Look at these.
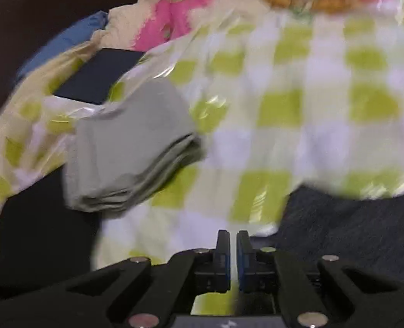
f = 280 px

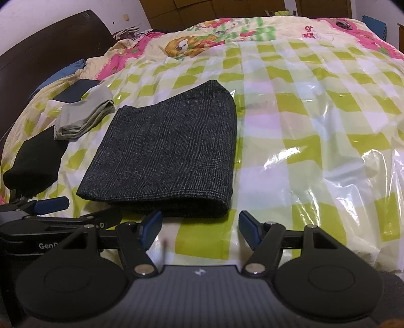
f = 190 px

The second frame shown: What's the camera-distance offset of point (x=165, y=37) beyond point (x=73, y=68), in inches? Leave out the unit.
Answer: 5.7
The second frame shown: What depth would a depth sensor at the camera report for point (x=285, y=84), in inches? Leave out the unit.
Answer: 12.5
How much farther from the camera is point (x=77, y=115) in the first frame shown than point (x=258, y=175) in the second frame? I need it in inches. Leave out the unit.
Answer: 14.5
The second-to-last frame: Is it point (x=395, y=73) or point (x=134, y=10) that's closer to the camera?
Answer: point (x=395, y=73)
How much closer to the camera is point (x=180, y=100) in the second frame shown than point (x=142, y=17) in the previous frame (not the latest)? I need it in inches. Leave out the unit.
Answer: 19.3
